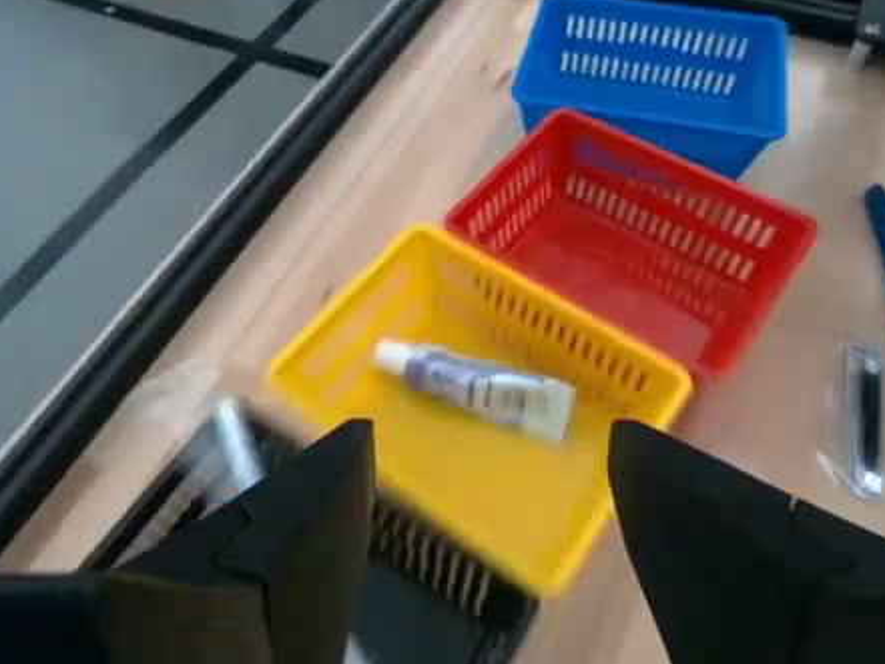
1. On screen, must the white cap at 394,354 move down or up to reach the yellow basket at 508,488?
down
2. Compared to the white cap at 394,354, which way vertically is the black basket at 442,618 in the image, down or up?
down
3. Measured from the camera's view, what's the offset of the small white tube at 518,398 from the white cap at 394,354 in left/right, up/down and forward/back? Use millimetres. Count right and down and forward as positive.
(+60, +20, -22)
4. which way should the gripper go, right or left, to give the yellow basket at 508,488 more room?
left
